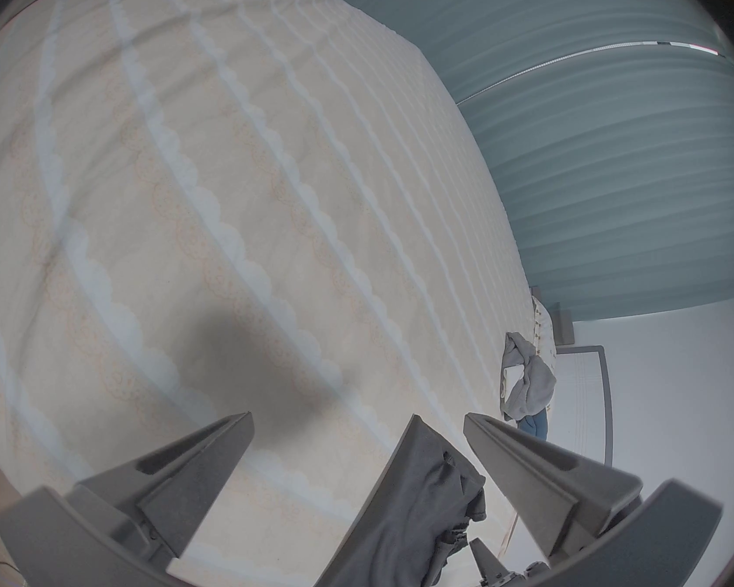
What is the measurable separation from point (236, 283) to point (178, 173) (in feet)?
0.27

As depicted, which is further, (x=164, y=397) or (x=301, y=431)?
(x=301, y=431)

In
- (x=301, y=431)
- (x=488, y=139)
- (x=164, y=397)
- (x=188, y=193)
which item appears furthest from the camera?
(x=488, y=139)

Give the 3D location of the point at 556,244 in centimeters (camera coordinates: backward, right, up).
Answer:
(-120.1, 122.1, 33.0)

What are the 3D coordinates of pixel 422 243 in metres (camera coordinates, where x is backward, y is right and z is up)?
(-0.294, 0.073, 0.066)

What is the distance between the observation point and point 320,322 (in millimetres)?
165

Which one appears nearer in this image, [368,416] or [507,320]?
[368,416]

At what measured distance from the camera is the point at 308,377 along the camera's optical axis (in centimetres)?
14.9

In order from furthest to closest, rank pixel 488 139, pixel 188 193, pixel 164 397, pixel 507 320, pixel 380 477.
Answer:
1. pixel 488 139
2. pixel 507 320
3. pixel 380 477
4. pixel 188 193
5. pixel 164 397

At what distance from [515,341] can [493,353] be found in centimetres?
16.7

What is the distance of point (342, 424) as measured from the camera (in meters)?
0.16

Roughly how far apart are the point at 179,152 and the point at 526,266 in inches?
70.58

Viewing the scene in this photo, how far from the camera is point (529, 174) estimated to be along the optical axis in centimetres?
106.6

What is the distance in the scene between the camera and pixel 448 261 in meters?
0.34

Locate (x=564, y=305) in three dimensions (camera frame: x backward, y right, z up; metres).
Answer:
(-1.401, 1.504, -0.063)

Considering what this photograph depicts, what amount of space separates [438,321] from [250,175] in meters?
0.26

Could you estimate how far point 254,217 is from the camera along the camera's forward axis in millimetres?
140

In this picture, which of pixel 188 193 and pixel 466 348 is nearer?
pixel 188 193

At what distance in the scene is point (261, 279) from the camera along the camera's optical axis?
13.8 centimetres

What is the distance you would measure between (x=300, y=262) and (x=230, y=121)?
0.13m

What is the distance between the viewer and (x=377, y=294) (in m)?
0.21

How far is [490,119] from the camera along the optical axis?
39.29 inches

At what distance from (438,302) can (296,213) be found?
0.21m
